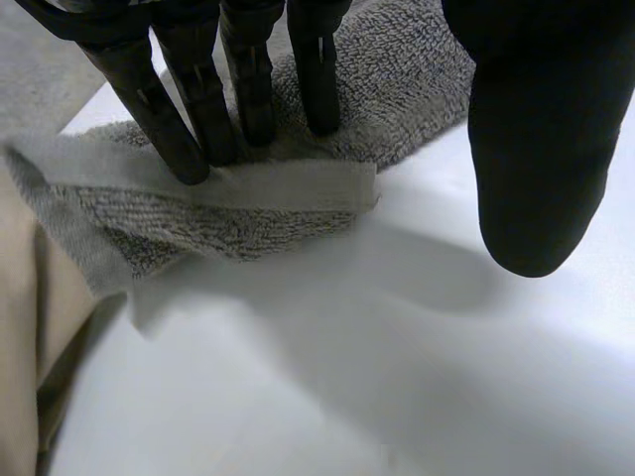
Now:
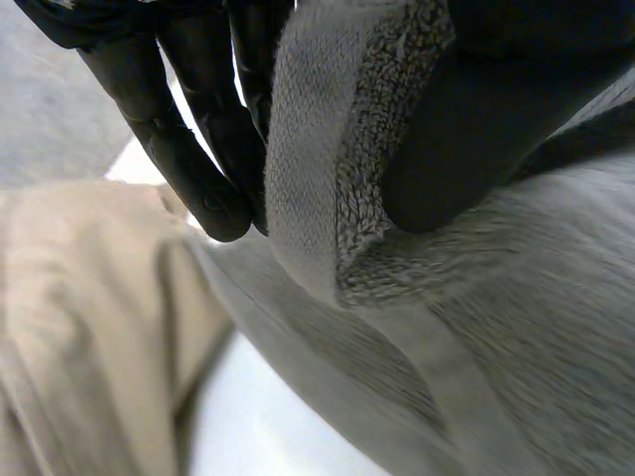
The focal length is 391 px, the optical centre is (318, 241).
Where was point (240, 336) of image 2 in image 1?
[121, 317]
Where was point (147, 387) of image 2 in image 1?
[12, 358]
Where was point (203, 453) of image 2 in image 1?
[72, 425]
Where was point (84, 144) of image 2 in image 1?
out of view
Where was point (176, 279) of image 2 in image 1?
[53, 259]
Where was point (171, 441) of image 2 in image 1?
[35, 412]
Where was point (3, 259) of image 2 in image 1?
out of view
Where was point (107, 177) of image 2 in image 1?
hidden
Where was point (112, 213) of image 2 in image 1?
out of view
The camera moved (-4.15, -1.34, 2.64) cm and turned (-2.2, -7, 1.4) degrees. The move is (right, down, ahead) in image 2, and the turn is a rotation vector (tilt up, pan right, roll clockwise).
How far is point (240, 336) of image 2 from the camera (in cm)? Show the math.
Match in image 1: (121, 317)
Lens distortion: small
Without the rotation = (121, 317) rotated by (2.2, 7, -1.4) degrees = (180, 302)
Parallax in x = 180 − 240 = -60 px
Pixels from centre = 180 − 318 = -138 px
Depth = (focal length × move right − pixels from centre × move ahead) ÷ parallax = (391 × (-4.15) − (-138) × 2.64) ÷ (-60) = (-1622.65 − (-364.32)) ÷ (-60) = -1258.33 ÷ (-60) = 21.0 cm
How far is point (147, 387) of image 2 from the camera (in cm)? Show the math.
Match in image 1: (12, 358)
Lens distortion: small
Without the rotation = (12, 358) rotated by (2.2, 7, -1.4) degrees = (88, 339)
Parallax in x = 88 − 147 = -59 px
Pixels from centre = 88 − 318 = -230 px
Depth = (focal length × move right − pixels from centre × move ahead) ÷ parallax = (391 × (-4.15) − (-230) × 2.64) ÷ (-59) = (-1622.65 − (-607.2)) ÷ (-59) = -1015.45 ÷ (-59) = 17.2 cm
